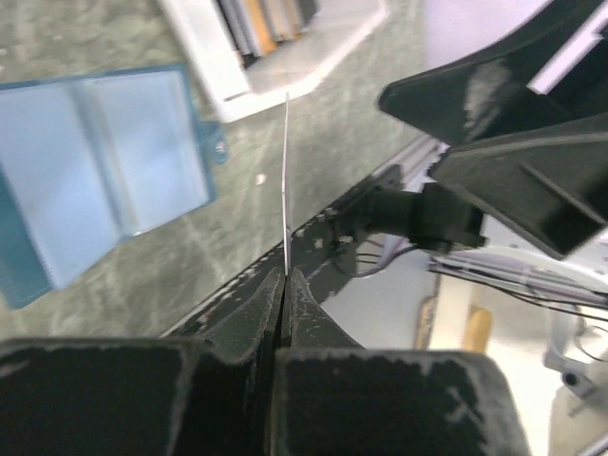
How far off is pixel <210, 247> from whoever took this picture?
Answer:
0.313 m from the camera.
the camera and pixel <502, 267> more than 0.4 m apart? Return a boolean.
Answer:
true
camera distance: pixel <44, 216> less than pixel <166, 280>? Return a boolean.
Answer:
true
